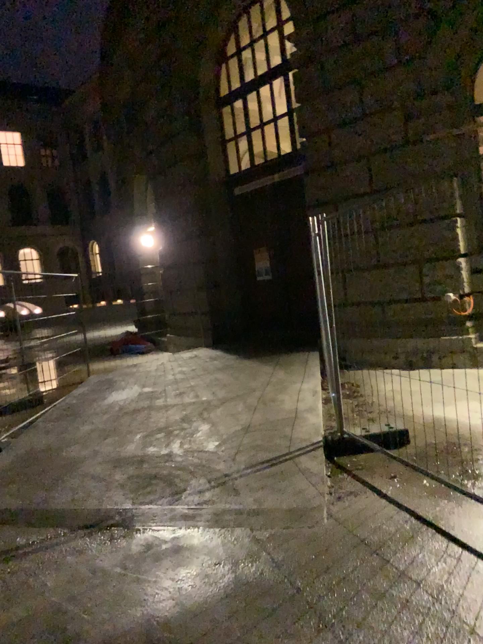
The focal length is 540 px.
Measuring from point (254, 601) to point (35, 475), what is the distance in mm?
2653

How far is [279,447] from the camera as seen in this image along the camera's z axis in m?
4.44

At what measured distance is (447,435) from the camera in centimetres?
317

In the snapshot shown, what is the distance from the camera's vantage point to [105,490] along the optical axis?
3953 mm

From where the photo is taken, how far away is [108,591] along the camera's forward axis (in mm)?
2654

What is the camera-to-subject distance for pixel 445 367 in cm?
312

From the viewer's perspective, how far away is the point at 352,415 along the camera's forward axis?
4.42 meters

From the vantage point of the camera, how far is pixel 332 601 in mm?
2383

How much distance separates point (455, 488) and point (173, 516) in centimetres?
174

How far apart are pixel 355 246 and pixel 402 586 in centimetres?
233

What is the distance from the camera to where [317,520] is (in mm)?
3209

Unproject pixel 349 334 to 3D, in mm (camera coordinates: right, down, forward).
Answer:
(860, 155, 4223)

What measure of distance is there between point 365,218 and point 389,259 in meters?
0.43

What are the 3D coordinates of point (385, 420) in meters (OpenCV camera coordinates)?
(1.03, 0.75, 3.81)

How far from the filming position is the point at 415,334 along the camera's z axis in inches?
133

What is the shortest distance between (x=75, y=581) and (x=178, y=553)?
0.55m

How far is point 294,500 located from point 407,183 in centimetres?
212

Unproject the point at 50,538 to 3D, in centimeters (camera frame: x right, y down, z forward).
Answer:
(-117, 137, 330)
